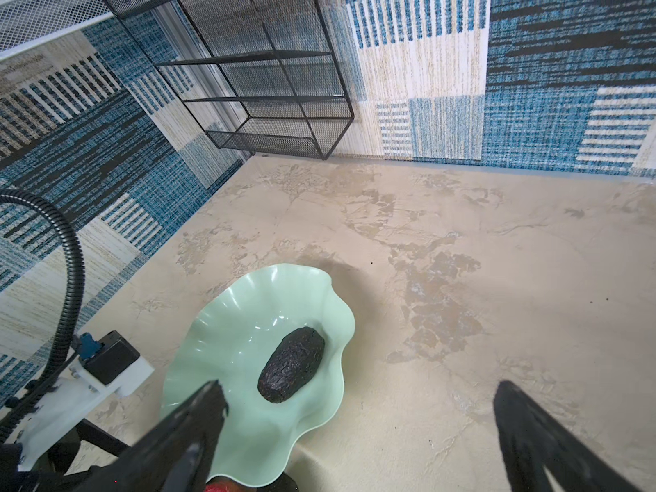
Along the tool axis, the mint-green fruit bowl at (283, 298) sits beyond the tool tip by 26 centimeters.
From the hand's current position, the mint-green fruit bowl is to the left.
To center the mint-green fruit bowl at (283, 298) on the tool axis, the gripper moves 10 centimeters to the left and 16 centimeters down.
